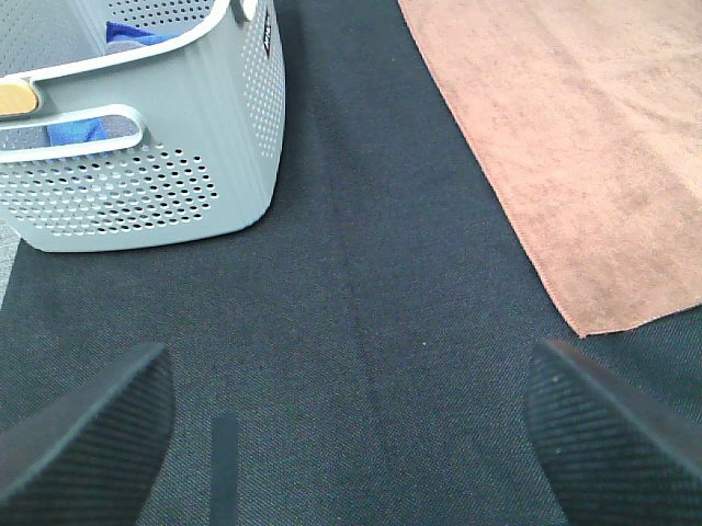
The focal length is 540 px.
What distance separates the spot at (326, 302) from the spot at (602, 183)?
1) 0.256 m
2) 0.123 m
1
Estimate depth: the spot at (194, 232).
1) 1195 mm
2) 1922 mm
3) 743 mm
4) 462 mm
4
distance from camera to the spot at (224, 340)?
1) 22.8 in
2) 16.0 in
2
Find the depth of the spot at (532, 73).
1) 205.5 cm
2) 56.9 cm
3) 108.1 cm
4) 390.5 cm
2
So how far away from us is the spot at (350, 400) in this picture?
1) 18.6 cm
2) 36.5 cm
2
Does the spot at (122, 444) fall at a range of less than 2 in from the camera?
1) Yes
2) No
2
